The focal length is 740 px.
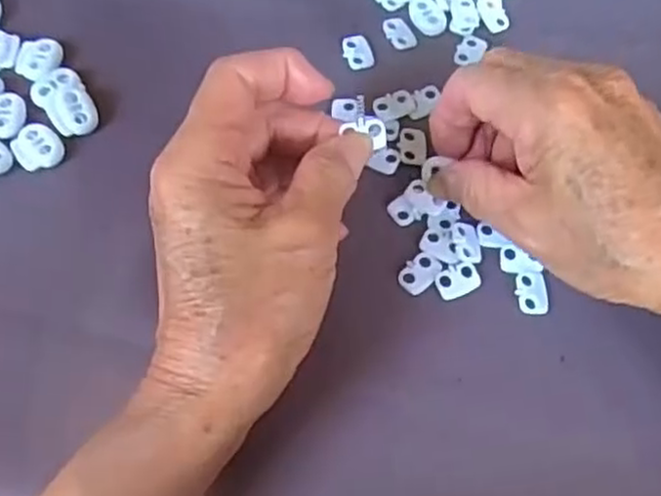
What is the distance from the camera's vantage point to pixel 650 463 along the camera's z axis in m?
0.272

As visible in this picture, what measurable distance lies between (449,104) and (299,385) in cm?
12.7

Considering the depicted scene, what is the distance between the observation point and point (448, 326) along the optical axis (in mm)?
298

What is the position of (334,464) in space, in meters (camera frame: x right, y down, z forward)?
(0.002, 0.082, 0.278)

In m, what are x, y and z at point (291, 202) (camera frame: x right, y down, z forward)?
(-0.013, -0.016, 0.255)

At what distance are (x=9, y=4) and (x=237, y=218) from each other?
0.206m

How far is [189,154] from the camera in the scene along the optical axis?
0.803 ft

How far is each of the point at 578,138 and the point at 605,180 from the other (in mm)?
17

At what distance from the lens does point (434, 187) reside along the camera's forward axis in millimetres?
312

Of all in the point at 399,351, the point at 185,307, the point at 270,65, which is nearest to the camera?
the point at 185,307

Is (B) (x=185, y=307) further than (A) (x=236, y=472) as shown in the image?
No

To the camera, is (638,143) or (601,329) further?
(601,329)

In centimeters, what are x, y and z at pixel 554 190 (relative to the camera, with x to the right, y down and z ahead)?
(7.8, -2.0, 25.2)

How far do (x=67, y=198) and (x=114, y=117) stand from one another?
43 mm

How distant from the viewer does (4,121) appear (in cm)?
33.4

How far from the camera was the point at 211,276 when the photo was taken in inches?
9.27

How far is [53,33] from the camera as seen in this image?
1.171 ft

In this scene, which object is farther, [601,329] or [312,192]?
[601,329]

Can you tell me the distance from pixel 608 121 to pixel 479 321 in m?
0.096

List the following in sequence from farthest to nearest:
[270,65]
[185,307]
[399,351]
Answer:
[399,351]
[270,65]
[185,307]

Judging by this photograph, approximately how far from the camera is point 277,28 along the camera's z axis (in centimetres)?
36.0

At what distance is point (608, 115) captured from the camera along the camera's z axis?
9.70 inches

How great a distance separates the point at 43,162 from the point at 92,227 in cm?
3.8
